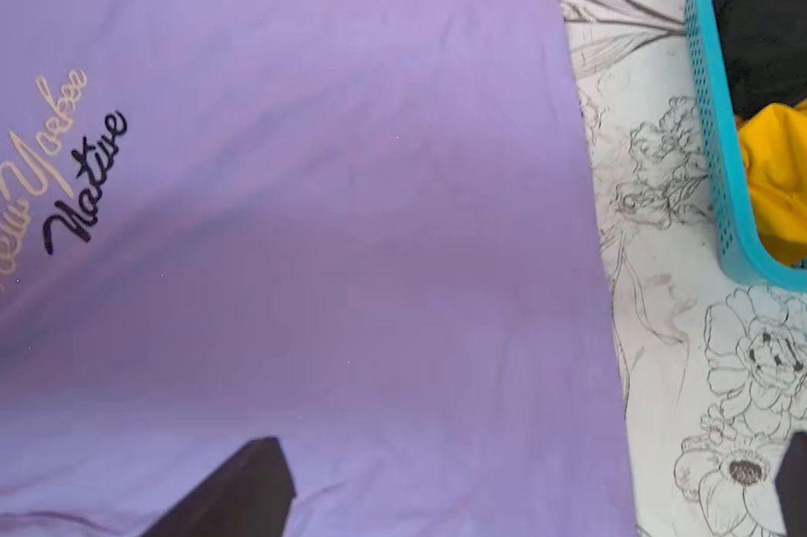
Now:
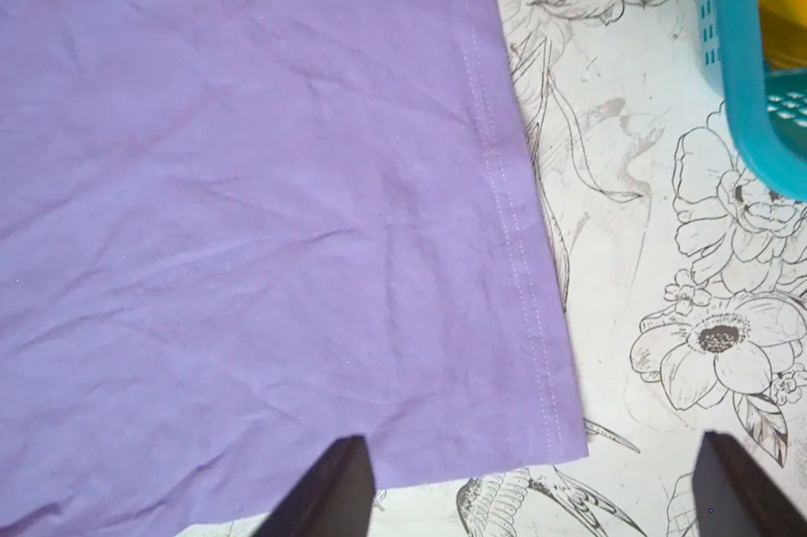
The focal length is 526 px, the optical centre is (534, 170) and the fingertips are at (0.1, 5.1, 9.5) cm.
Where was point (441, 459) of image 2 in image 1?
[518, 531]
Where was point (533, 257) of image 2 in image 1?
[604, 366]
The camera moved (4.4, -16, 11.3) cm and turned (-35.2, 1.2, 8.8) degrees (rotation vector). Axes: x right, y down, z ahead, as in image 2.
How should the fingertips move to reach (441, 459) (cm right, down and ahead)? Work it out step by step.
In image 1: (518, 531)
Lens distortion: small
Without the rotation = (518, 531) rotated by (35.2, -1.2, -8.8) degrees = (534, 164)
Parallax in y = 164 − 459 = -295 px
Pixels from centre = 164 − 170 = -6 px
Depth = (focal length × move down − pixels from centre × move ahead) ÷ parallax = (526 × (-16) − (-6) × 11.3) ÷ (-295) = (-8416 − (-67.8)) ÷ (-295) = -8348.2 ÷ (-295) = 28.3 cm
Right of the camera ≈ -5.0 cm
Down from the camera ≈ 14.6 cm
From the fingertips = (right, down, depth) − fingertips = (-5.0, 14.6, 28.3) − (0.1, 5.1, 9.5) = (-5.1, 9.5, 18.8) cm
Between the fingers? no
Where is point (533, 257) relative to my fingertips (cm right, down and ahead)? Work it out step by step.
In image 1: (604, 366)
Lens distortion: small
Without the rotation = (604, 366) rotated by (35.2, -1.2, -8.8) degrees = (594, 21)
Parallax in y = 21 − 257 = -236 px
Pixels from centre = 21 − 170 = -149 px
Depth = (focal length × move down − pixels from centre × move ahead) ÷ parallax = (526 × (-16) − (-149) × 11.3) ÷ (-236) = (-8416 − (-1683.7)) ÷ (-236) = -6732.3 ÷ (-236) = 28.5 cm
Right of the camera ≈ -0.1 cm
Down from the camera ≈ 4.4 cm
From the fingertips = (right, down, depth) − fingertips = (-0.1, 4.4, 28.5) − (0.1, 5.1, 9.5) = (-0.2, -0.7, 19.0) cm
Between the fingers? no
